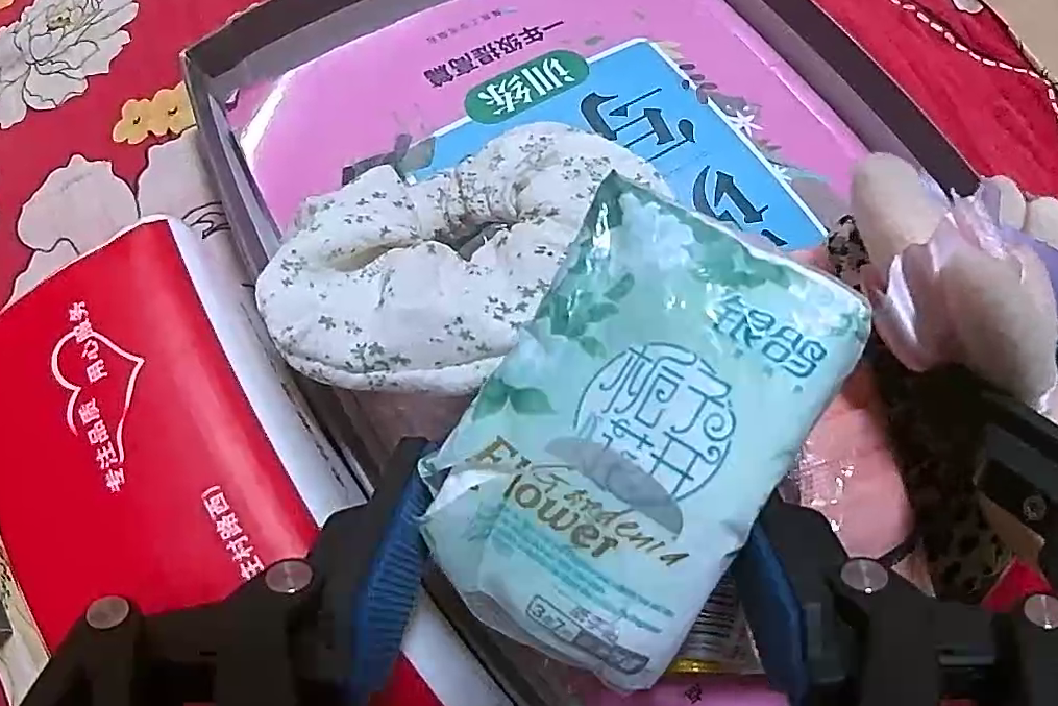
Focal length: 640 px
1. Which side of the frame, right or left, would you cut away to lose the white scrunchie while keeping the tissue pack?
left
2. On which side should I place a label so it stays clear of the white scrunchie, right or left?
right
